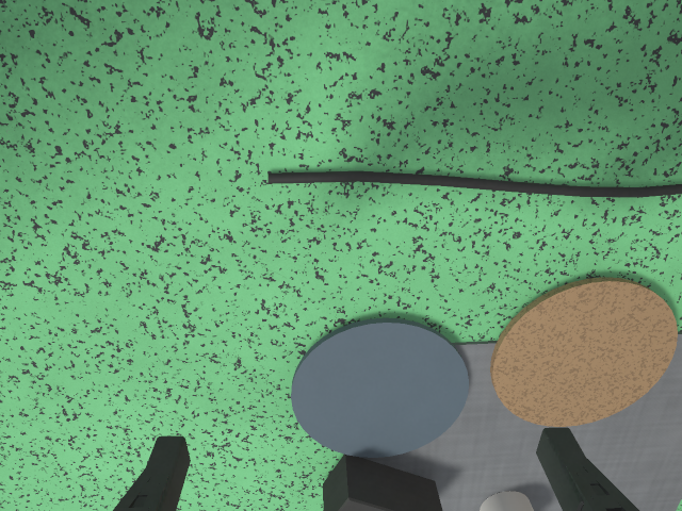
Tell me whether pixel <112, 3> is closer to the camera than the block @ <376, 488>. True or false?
True.
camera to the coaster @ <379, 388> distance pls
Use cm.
24.5
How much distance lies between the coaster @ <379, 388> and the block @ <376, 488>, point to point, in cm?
6.2
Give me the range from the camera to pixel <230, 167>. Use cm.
19.4
